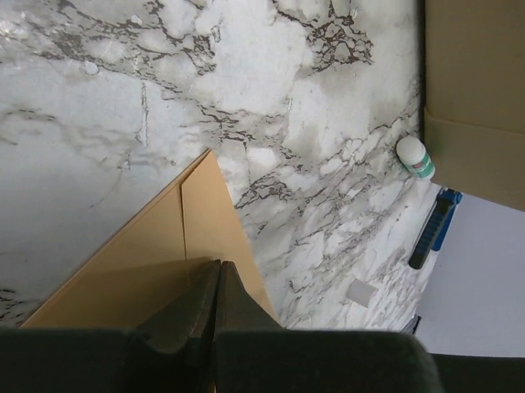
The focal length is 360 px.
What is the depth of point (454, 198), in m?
0.466
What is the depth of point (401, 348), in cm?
3.2
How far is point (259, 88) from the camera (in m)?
0.136
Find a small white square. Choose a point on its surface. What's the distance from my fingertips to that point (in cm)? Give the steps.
Where the fingertips would meet: at (219, 269), depth ≈ 14.9 cm
Small white square: at (360, 292), depth ≈ 31.3 cm
Forward = object depth − fingertip depth = 31.3 − 14.9 = 16.4 cm
Right of the fingertips ≈ 11.7 cm
Down from the fingertips ≈ 4.2 cm
Straight-line distance = √(forward² + right² + down²) = √(16.4² + 11.7² + 4.2²) = 20.6 cm
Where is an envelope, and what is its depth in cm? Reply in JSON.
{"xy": [145, 270], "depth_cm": 12.3}
